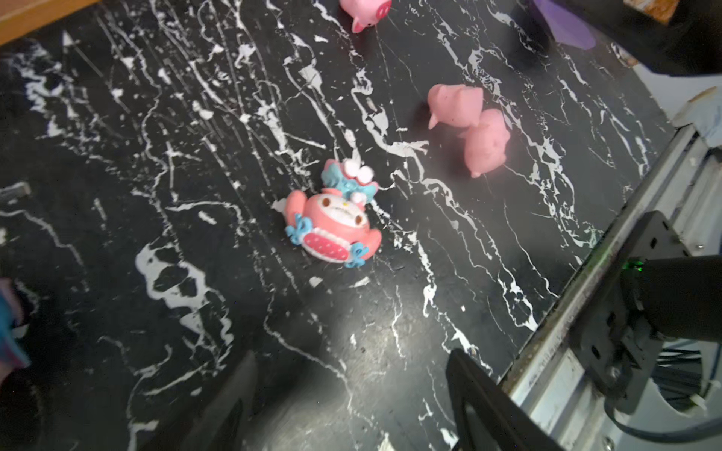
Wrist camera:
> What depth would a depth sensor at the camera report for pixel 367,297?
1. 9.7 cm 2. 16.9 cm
2
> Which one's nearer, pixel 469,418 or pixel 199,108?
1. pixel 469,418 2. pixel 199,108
1
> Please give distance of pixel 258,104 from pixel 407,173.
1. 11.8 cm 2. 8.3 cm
1
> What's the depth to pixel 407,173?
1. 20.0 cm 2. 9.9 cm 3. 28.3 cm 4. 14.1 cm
1
